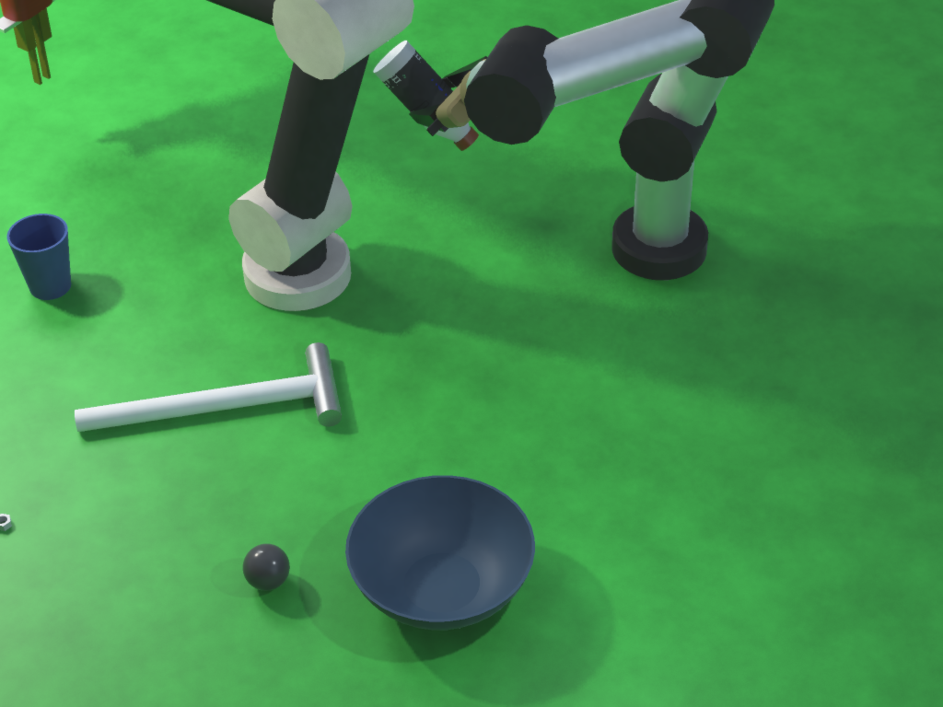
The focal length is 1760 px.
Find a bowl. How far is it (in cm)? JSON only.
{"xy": [440, 551], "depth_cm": 182.6}
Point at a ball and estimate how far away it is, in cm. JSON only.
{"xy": [266, 567], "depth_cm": 176.6}
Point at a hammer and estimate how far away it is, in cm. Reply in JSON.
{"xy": [227, 398], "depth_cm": 196.8}
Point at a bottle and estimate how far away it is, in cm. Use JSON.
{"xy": [419, 87], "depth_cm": 211.4}
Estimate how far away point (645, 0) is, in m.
2.575
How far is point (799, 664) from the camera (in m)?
1.721
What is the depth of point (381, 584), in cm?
178.4
